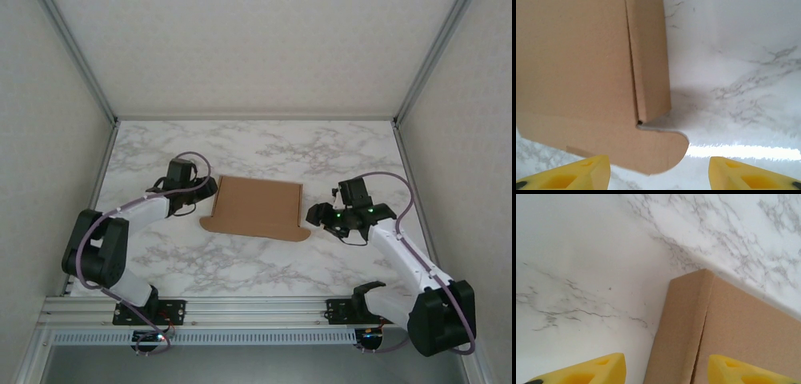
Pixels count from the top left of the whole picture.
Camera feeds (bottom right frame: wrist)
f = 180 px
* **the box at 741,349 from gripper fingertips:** 8 cm
